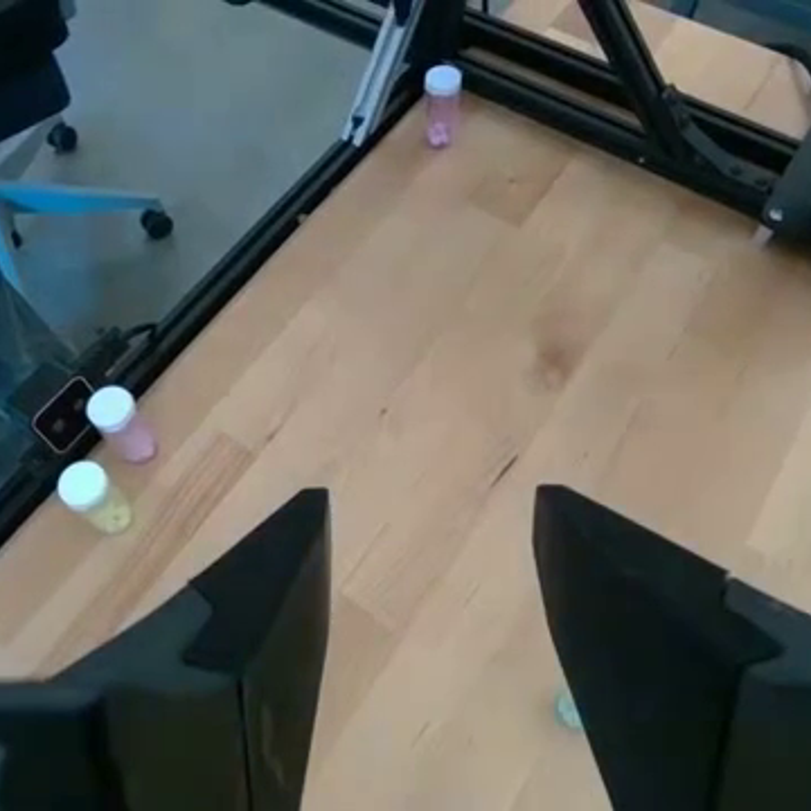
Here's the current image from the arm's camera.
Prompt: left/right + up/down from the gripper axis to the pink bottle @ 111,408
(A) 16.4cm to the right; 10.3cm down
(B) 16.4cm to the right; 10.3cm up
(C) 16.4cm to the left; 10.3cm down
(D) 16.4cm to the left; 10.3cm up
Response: C

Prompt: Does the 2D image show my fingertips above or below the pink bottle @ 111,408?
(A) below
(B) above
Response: A

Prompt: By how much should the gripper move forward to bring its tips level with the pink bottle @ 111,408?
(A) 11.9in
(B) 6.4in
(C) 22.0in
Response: A

